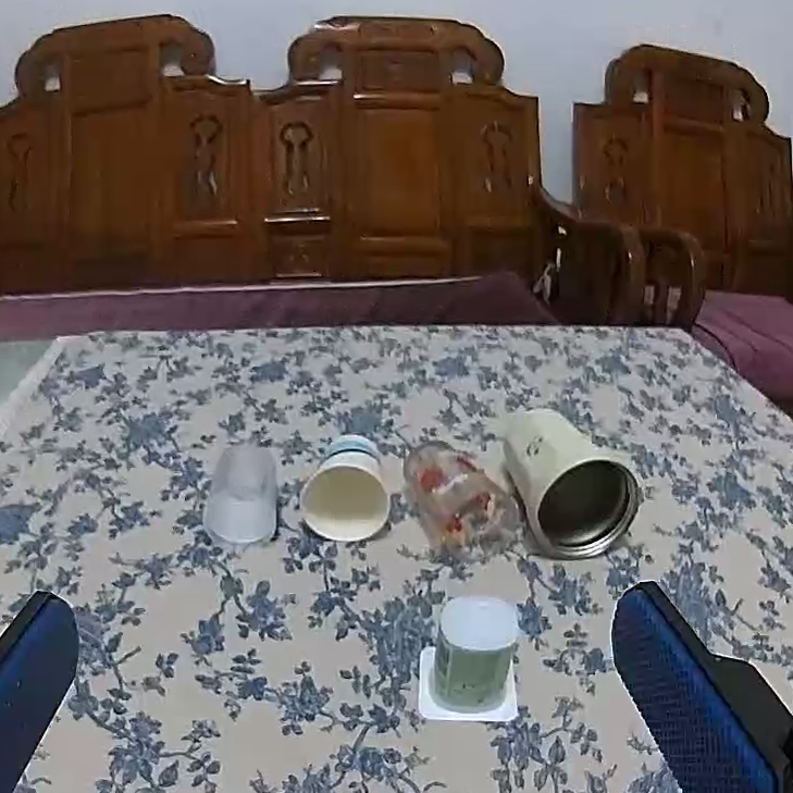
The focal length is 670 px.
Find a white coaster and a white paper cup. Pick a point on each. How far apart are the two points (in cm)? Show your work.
White coaster: pixel (430, 709), depth ≈ 39.1 cm
White paper cup: pixel (345, 503), depth ≈ 53.7 cm
Offset across the image ≈ 12.6 cm
Depth offset = 53.7 − 39.1 = 14.6 cm
Distance = √(offset across the image² + depth offset²) = √(12.6² + 14.6²) = 19.3 cm
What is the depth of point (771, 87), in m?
1.498
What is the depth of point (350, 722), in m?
0.380
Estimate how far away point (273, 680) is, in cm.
41.5
